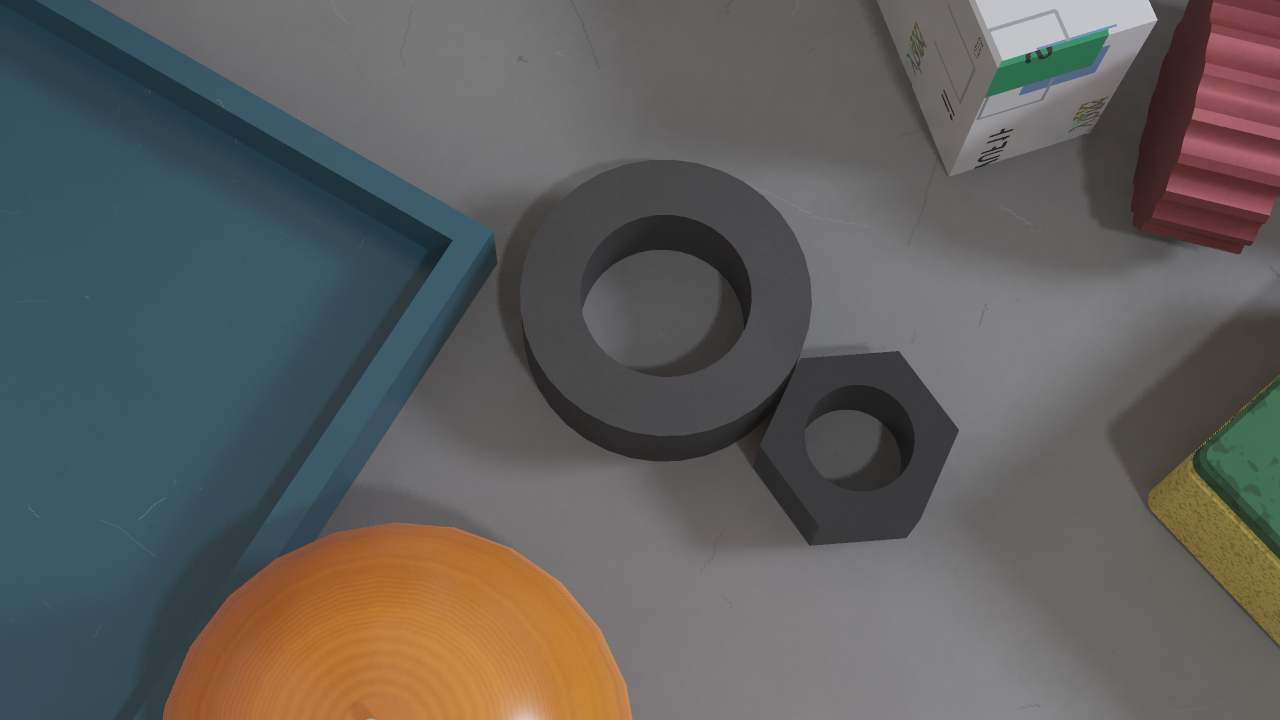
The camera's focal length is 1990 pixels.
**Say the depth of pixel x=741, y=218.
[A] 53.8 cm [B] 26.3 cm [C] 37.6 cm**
C

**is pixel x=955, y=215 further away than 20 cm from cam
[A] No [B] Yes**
B

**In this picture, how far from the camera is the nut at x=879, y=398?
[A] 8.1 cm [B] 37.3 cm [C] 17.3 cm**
B

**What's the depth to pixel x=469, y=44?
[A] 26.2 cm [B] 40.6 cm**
B

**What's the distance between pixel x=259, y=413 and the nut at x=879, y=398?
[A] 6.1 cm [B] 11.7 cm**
B

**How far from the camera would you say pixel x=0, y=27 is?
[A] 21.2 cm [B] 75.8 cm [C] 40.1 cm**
C

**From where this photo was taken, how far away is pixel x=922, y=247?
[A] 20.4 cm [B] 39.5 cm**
B

